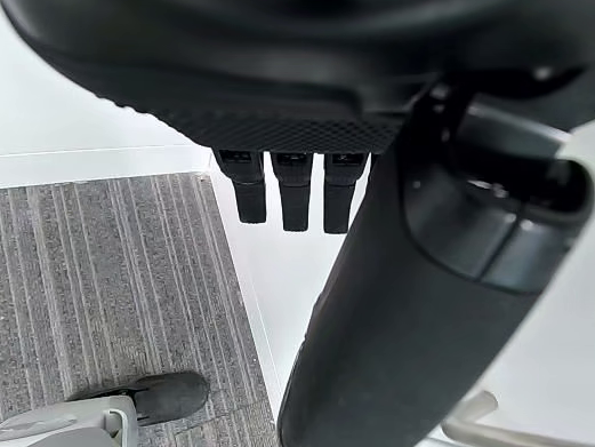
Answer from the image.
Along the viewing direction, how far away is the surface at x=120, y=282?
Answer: 584 mm
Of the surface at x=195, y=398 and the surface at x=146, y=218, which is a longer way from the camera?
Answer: the surface at x=146, y=218
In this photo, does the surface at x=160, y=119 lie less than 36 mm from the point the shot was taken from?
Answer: no
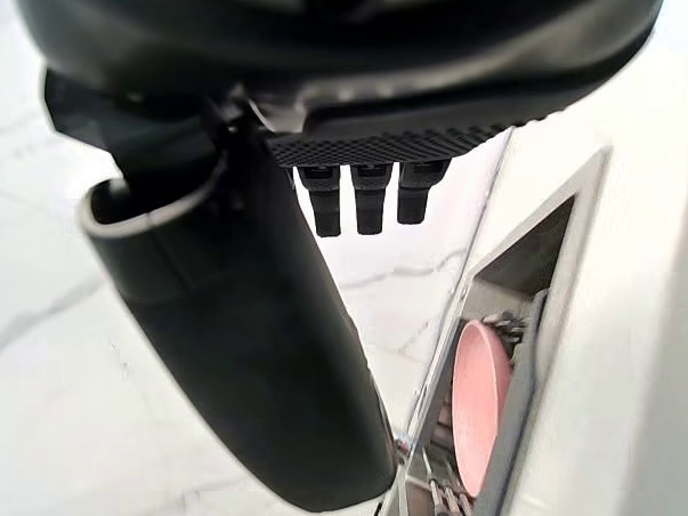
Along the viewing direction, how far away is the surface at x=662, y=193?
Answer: 165 mm
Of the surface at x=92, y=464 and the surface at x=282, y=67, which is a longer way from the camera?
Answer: the surface at x=92, y=464
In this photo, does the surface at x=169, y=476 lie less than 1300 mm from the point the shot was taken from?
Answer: yes
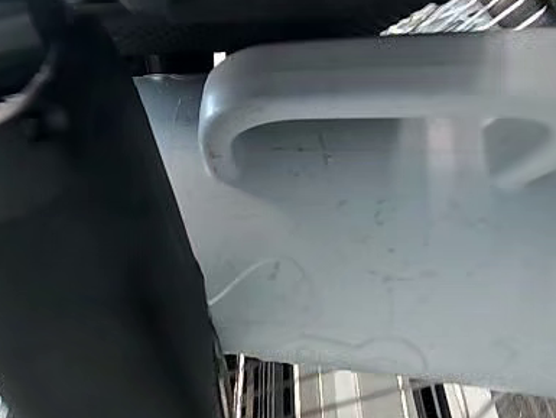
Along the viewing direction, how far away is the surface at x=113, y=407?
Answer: 67 mm
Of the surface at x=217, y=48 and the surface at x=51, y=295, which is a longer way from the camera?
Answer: the surface at x=217, y=48
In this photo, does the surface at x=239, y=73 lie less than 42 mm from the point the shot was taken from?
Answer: no
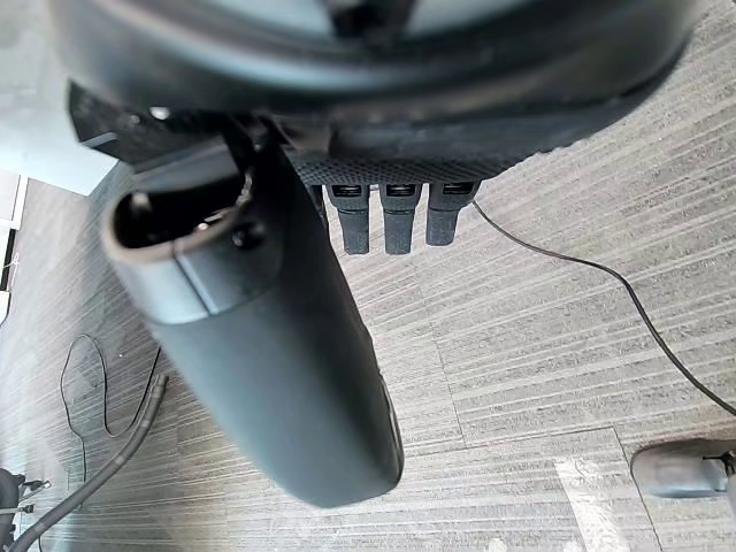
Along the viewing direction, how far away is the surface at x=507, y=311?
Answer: 661 mm
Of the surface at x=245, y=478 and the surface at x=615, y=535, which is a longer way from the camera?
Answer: the surface at x=245, y=478
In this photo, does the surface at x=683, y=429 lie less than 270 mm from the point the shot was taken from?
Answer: no
